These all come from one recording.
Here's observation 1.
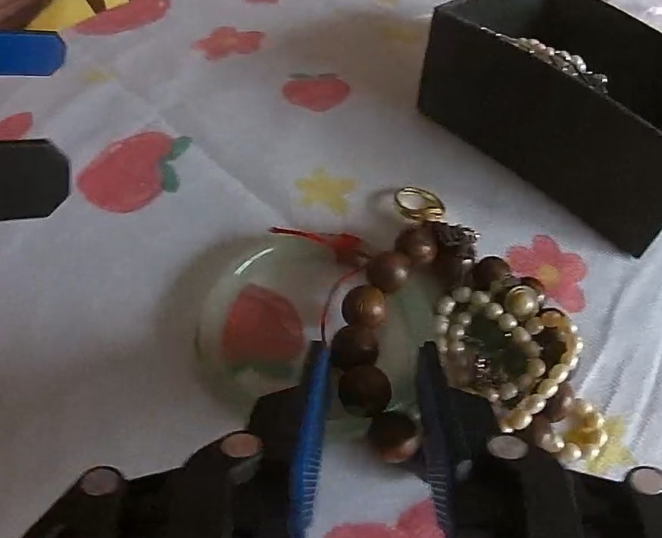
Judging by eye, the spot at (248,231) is 16.8 cm from the camera.
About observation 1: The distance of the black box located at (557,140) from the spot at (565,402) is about 10.4 cm.
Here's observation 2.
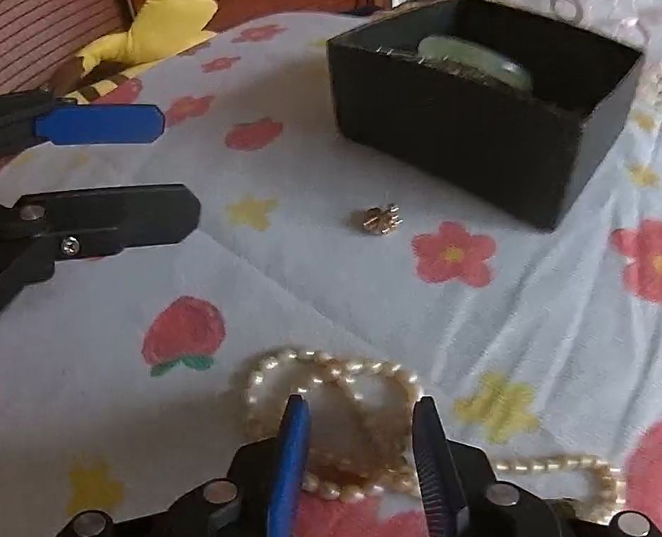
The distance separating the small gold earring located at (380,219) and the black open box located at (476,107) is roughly 6.0 cm.
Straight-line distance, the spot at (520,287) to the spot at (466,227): 3.6 cm.
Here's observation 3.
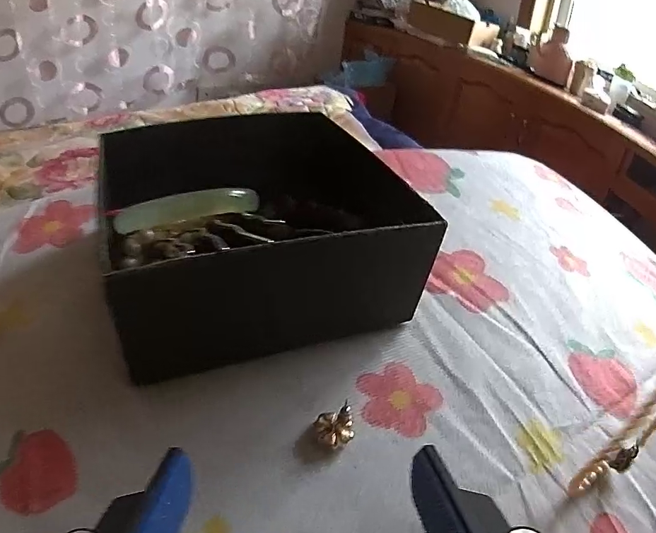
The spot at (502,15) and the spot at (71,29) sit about 186.1 cm from each other.
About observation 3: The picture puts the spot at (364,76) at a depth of 174.5 cm.
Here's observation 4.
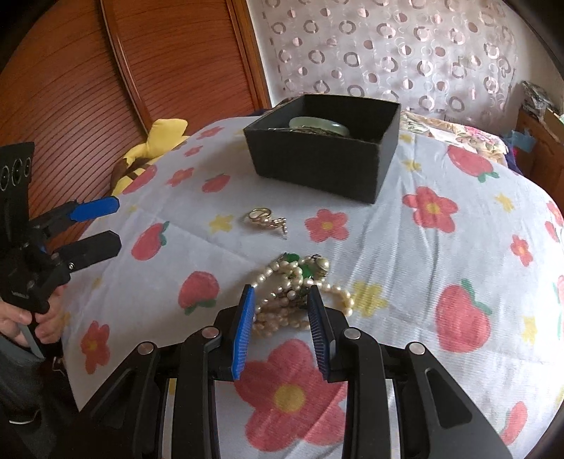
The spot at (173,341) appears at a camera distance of 12.4 cm.
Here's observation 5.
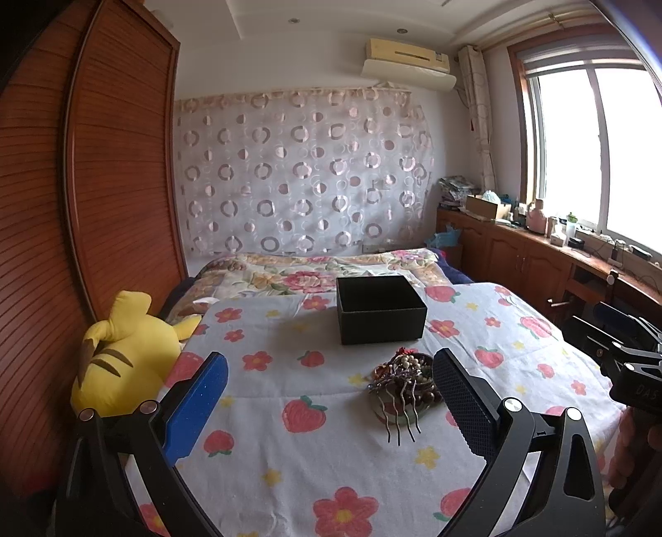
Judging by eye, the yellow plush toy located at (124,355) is 44.0 cm from the camera.
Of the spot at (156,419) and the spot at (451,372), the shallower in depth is the spot at (156,419).
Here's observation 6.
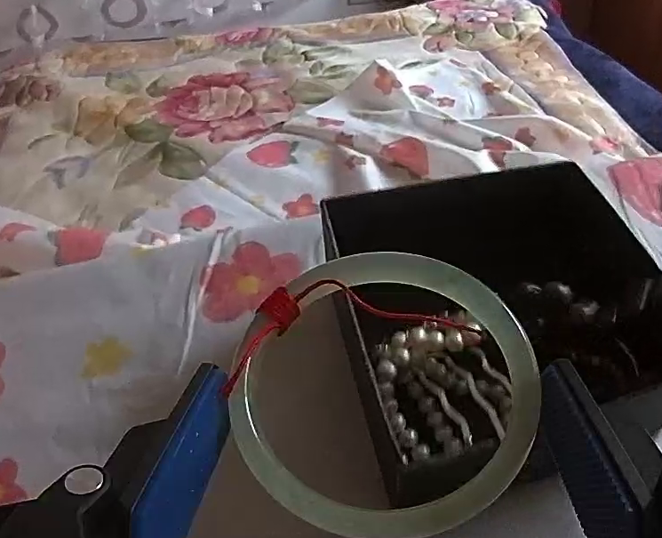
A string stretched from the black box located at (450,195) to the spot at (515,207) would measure 3.6 cm.
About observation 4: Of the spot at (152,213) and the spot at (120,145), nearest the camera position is the spot at (152,213).
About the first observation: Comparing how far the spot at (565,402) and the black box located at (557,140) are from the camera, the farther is the black box located at (557,140).
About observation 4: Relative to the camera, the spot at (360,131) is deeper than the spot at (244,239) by 5.6 cm.
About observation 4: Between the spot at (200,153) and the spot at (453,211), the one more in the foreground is the spot at (453,211).
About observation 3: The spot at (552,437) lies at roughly 15.9 cm from the camera.
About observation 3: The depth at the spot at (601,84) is 125.9 cm.
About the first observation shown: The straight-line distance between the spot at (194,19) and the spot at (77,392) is 25.5 cm.
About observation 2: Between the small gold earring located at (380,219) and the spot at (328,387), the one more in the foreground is the spot at (328,387).
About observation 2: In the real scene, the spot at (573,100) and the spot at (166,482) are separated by 27.6 cm, point to point.
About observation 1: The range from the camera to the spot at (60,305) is 14.6 cm.
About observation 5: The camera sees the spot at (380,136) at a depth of 193.0 cm.
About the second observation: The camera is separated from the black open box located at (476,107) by 15.6 cm.
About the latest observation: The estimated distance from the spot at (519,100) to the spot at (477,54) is 24.1 cm.
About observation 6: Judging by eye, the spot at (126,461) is 8.5 cm from the camera.
